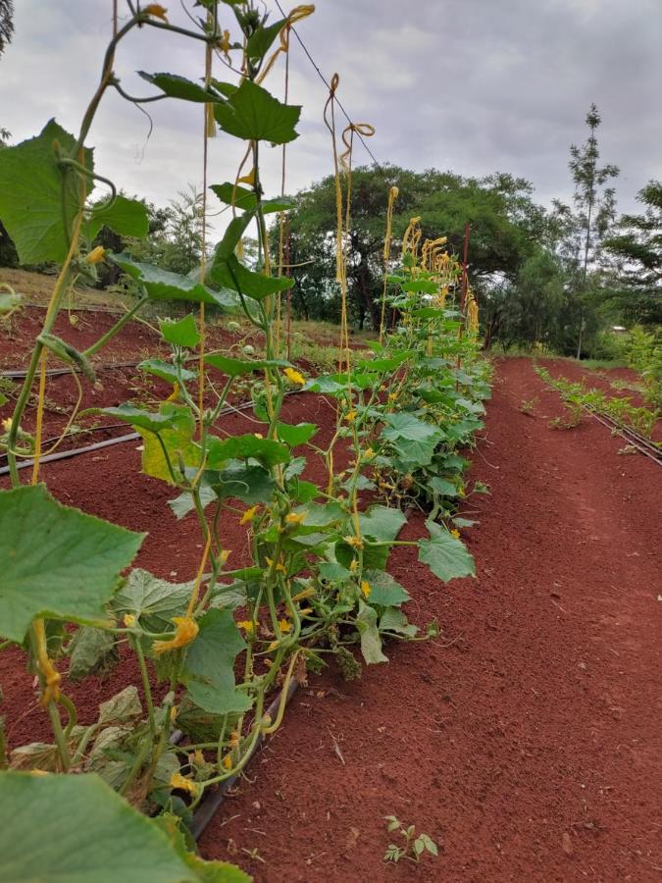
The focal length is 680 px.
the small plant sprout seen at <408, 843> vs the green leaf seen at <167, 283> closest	The green leaf
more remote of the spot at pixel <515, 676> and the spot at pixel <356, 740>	The spot at pixel <515, 676>
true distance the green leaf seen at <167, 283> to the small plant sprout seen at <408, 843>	2.9 feet
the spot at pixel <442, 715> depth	4.3 feet
